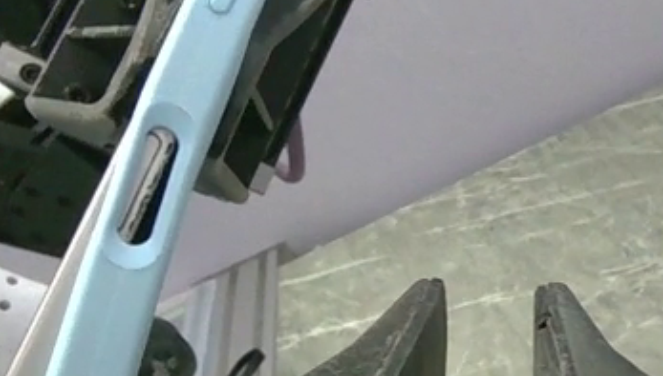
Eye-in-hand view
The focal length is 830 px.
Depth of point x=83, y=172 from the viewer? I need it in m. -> The depth of point x=83, y=172 is 0.351 m.
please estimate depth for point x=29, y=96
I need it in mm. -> Seen from the camera, point x=29, y=96 lies at a depth of 234 mm.
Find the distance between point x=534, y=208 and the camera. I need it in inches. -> From the lens, point x=534, y=208 is about 25.7 in away.
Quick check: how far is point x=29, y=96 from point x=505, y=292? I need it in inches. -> Measured point to point, point x=29, y=96 and point x=505, y=292 are 16.3 in apart.
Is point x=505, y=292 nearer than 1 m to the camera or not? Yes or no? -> yes
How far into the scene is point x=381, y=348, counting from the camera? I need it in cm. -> The z-distance from the camera to point x=381, y=348 is 10.9 cm.
